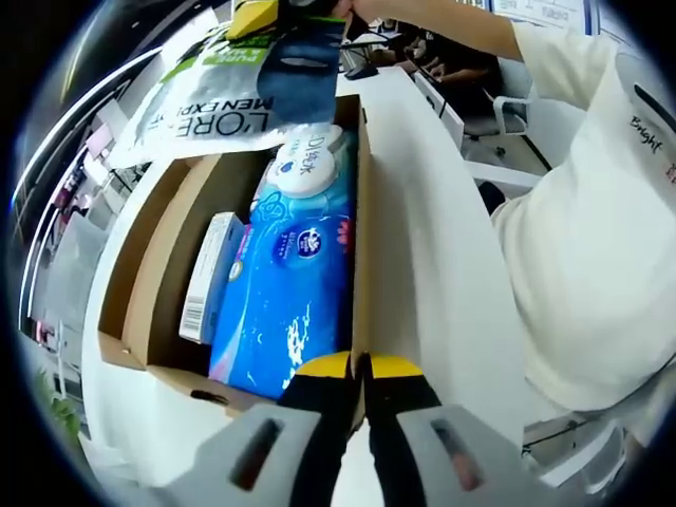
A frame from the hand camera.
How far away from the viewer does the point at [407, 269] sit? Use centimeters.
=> 19.3 centimeters
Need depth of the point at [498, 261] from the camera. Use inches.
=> 7.0 inches
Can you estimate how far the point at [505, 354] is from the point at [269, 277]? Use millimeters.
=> 194 millimeters
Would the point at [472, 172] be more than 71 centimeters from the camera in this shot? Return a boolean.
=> False
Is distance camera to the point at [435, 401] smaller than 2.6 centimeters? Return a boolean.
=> False
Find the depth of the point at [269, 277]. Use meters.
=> 0.142 meters
